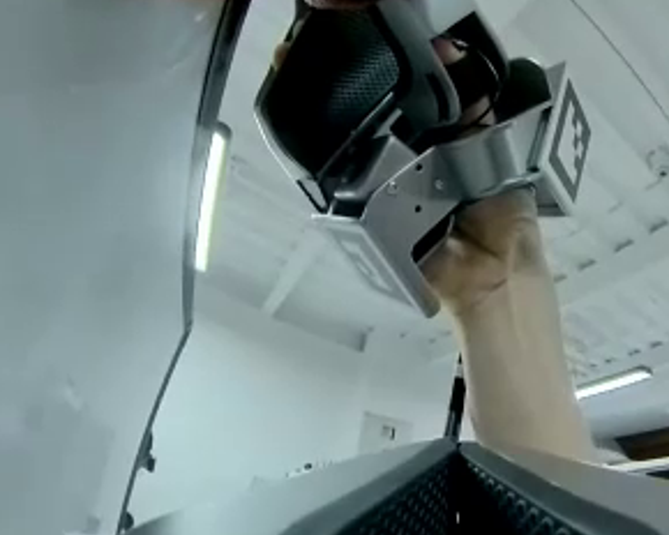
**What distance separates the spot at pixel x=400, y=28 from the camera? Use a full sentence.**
Looking through the camera, the spot at pixel x=400, y=28 is about 0.14 m away.

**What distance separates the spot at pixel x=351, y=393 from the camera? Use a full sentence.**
Looking through the camera, the spot at pixel x=351, y=393 is about 2.92 m away.

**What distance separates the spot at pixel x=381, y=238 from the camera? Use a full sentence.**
Looking through the camera, the spot at pixel x=381, y=238 is about 0.16 m away.

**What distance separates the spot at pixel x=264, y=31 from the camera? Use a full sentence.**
Looking through the camera, the spot at pixel x=264, y=31 is about 1.33 m away.

